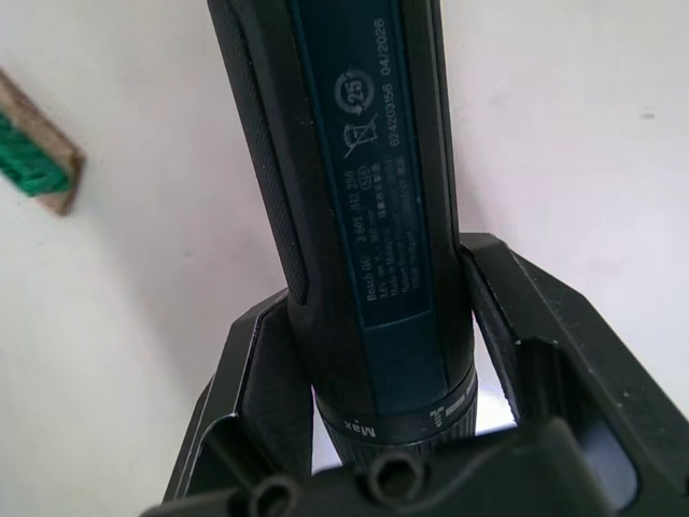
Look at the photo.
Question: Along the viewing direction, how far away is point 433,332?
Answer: 7.5 cm.

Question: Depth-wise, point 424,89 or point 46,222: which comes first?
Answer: Point 424,89.

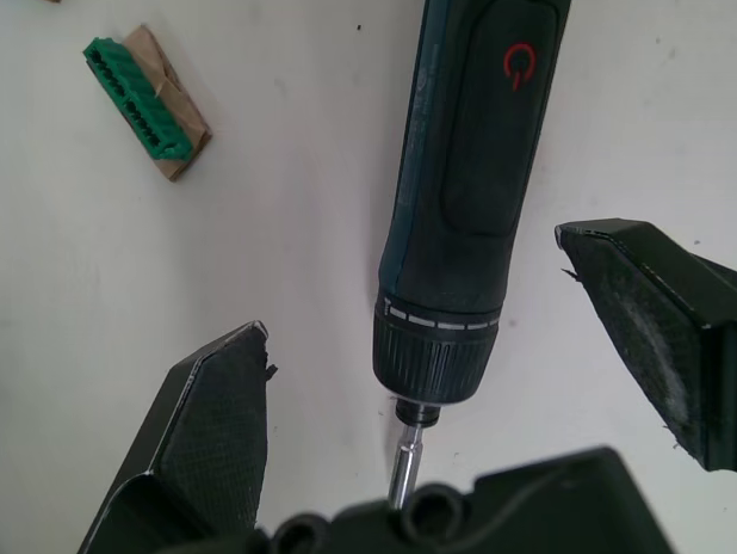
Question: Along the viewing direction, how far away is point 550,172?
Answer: 13.5 cm.

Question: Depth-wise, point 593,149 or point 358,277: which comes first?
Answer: Point 593,149.

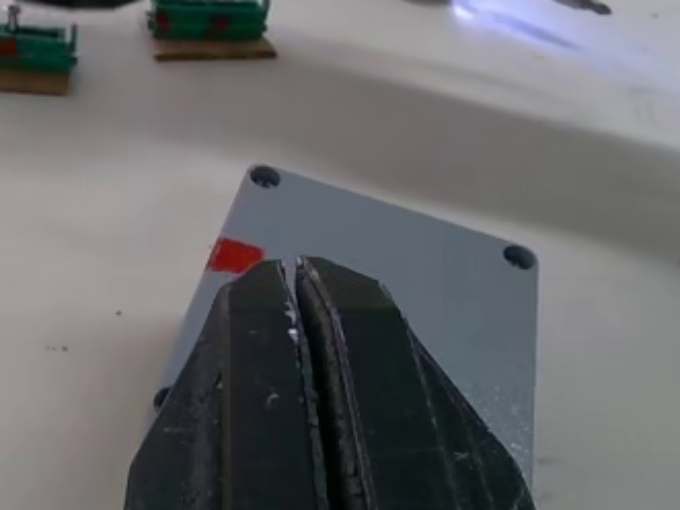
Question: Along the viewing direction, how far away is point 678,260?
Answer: 30.4 cm.

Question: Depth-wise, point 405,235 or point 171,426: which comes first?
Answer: Point 171,426.

